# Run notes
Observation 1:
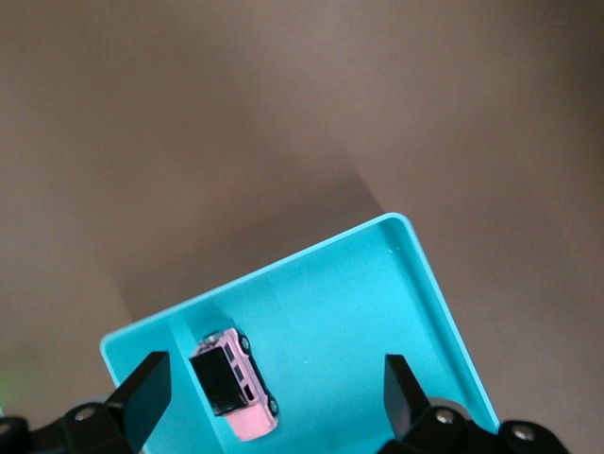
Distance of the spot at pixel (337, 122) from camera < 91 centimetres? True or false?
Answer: True
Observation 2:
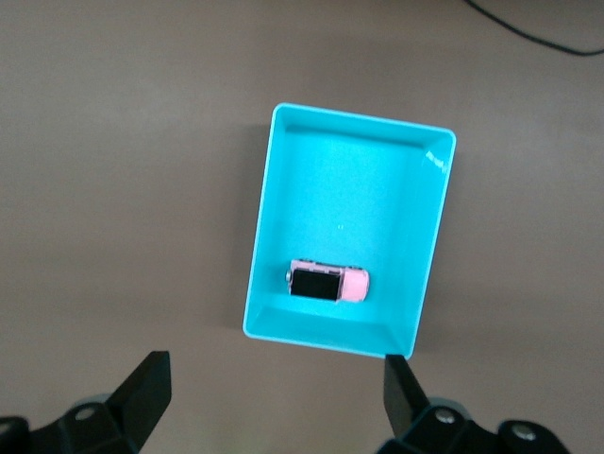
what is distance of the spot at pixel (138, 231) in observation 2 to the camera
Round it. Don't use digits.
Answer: Sixty centimetres
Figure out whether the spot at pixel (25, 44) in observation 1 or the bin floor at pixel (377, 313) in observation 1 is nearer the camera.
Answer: The bin floor at pixel (377, 313) in observation 1
